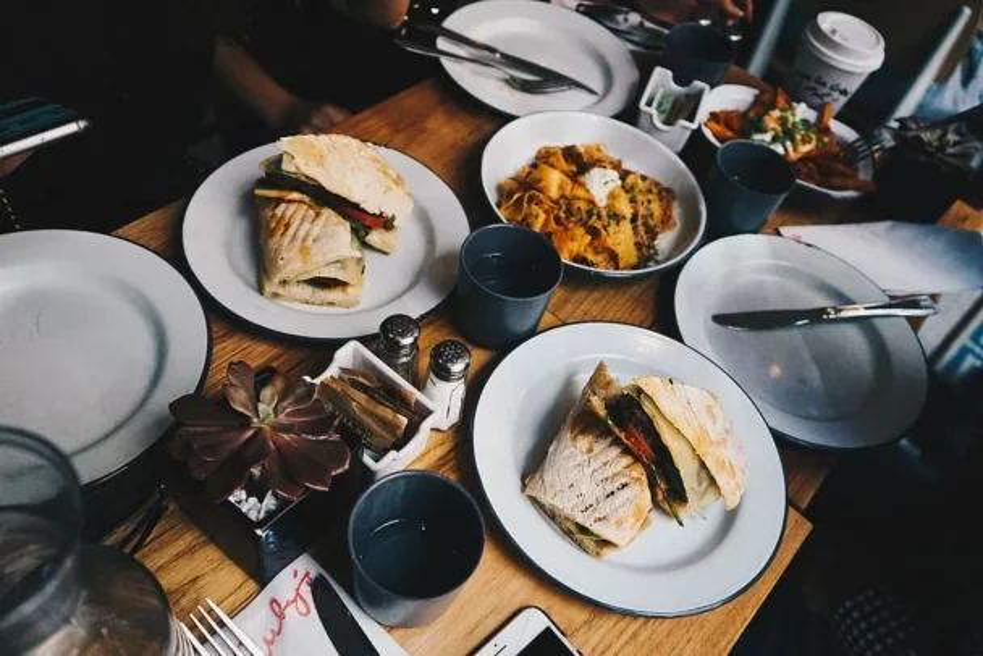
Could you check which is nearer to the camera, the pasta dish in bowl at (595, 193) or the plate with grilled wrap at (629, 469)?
The plate with grilled wrap.
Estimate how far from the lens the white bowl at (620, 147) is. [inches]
Around 40 in.
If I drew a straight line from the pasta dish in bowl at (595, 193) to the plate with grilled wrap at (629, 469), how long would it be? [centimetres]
Around 32 cm.
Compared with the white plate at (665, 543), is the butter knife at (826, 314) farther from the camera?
Yes.
